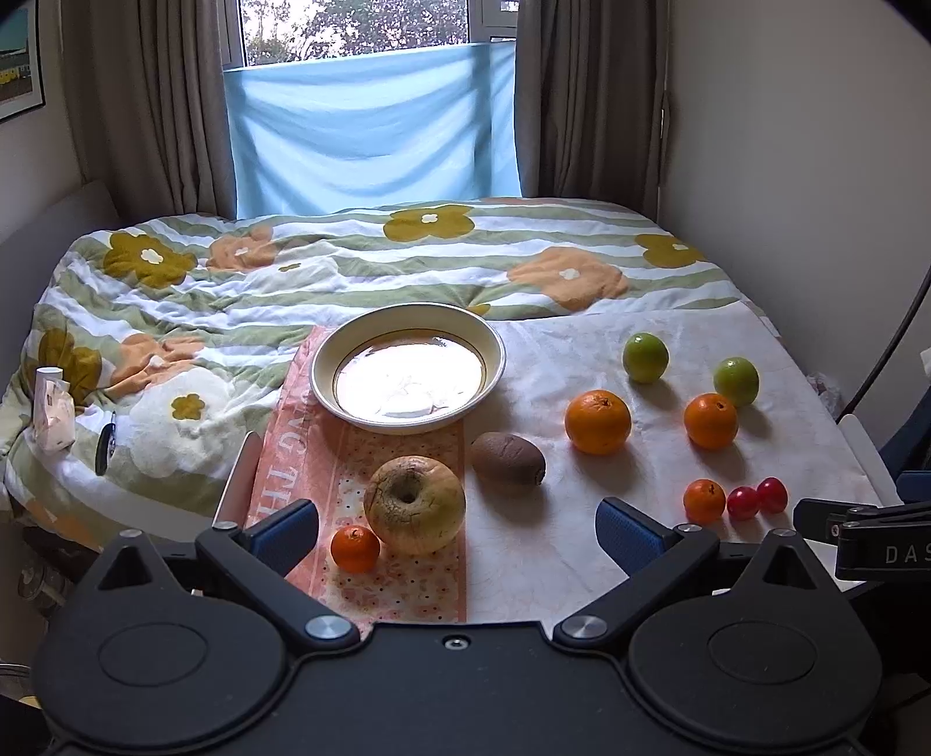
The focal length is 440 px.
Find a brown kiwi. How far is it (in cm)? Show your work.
Pixel: (502, 457)
Edge pixels: (470, 455), (544, 461)
Apparent size = √((544 − 470)² + (461 − 455)²) = 74 px
True size ≈ 6.2 cm
Distance = focal length × true size / apparent size = 440 × 6.2 / 74 = 36.9 cm
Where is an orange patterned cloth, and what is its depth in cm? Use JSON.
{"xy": [318, 457], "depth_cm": 39.0}
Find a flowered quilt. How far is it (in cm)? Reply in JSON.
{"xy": [173, 326], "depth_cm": 91.6}
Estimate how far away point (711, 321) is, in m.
0.538
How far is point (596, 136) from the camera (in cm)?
132.9
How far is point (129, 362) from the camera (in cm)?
78.5
